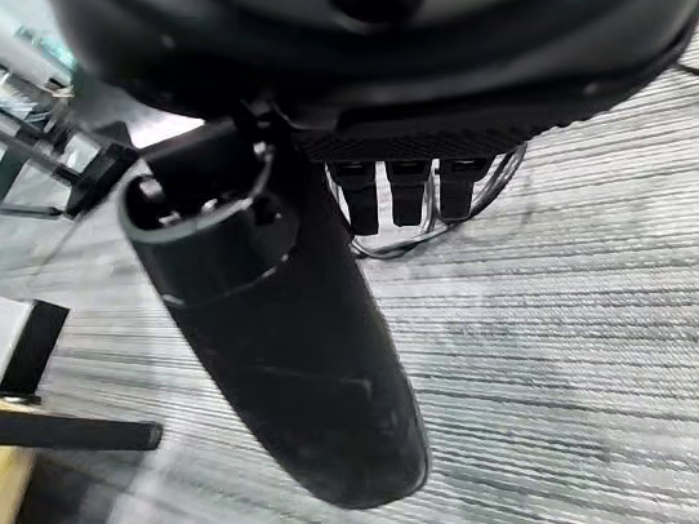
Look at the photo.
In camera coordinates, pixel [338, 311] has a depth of 7.7 cm.
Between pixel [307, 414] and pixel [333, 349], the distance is 1.6 cm.
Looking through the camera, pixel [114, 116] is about 6.3 cm away.
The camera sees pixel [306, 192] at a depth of 6.8 cm.
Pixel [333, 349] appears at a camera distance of 7.7 cm.
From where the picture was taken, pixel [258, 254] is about 6.2 cm away.
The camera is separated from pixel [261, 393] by 7.6 cm.
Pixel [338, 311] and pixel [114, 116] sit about 5.0 cm from each other.
